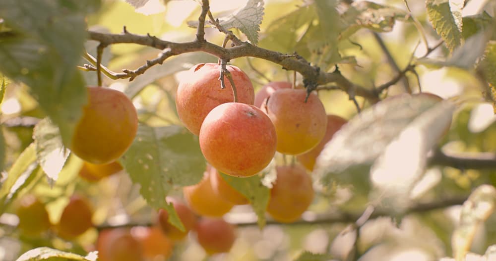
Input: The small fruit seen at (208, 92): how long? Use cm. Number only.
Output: 3.9
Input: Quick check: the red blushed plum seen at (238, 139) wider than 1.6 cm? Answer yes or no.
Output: yes
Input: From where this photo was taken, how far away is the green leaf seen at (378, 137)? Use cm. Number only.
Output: 30.4
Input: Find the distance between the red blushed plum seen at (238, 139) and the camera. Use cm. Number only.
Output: 34.7
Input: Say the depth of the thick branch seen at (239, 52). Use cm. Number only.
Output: 36.5
